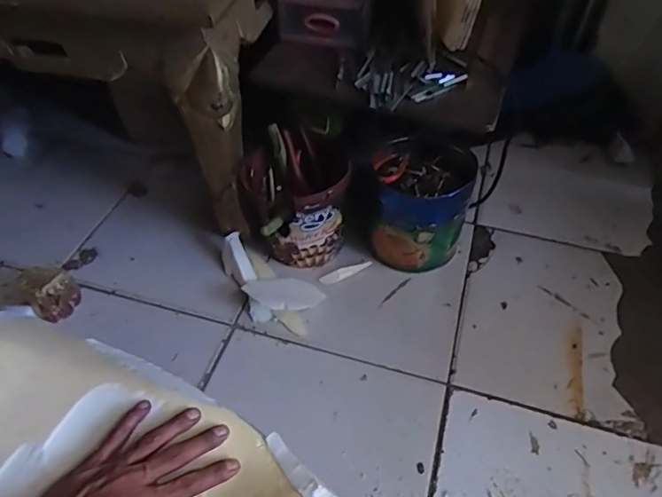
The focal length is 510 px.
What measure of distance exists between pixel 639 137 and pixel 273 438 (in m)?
0.882

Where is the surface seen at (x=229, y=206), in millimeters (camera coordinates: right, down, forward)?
(-152, -63, 753)

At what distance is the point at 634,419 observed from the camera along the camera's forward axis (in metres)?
0.619

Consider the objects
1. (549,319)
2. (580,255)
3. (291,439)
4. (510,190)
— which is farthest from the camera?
(510,190)

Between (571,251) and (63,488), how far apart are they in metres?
0.739

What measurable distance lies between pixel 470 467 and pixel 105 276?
567 millimetres

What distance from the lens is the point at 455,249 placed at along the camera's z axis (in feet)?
2.587

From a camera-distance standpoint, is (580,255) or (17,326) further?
(580,255)

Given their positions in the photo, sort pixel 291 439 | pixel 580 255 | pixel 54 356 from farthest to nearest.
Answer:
pixel 580 255 → pixel 291 439 → pixel 54 356

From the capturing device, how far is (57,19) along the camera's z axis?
1.771 feet

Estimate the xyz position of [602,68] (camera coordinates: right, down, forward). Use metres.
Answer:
(0.486, -0.322, 0.907)

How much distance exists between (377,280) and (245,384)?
0.804 feet

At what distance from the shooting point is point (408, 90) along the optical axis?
65.7cm

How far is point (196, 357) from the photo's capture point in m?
0.666

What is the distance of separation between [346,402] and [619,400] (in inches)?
13.44

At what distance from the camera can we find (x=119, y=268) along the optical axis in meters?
0.766

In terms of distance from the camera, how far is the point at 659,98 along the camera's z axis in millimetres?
916

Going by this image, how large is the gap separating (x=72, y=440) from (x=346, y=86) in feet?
1.700

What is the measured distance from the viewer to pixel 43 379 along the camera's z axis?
50.7 cm

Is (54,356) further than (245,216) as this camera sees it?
No

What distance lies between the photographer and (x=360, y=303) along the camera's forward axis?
0.729 meters

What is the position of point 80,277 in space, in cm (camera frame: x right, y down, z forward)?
(-37.2, 4.3, 75.0)
